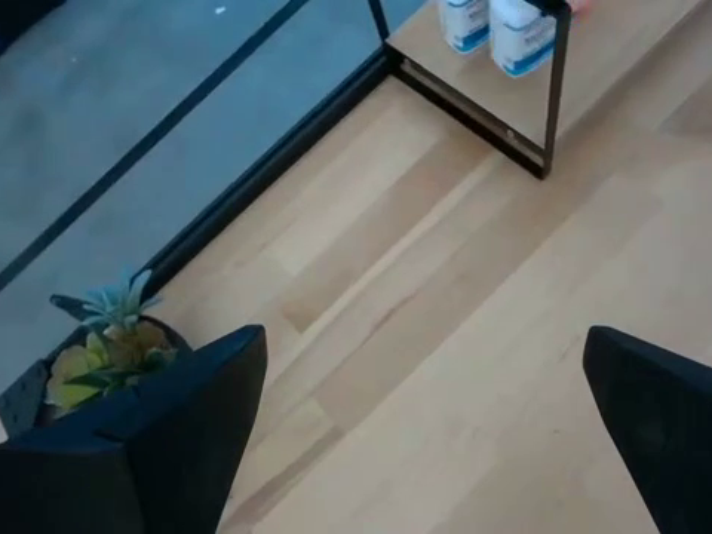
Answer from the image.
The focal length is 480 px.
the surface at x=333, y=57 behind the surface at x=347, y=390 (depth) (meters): 1.294
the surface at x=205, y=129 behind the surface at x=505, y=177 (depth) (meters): 1.338
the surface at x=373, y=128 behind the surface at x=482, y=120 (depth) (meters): 0.064
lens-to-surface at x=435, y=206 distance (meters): 0.439
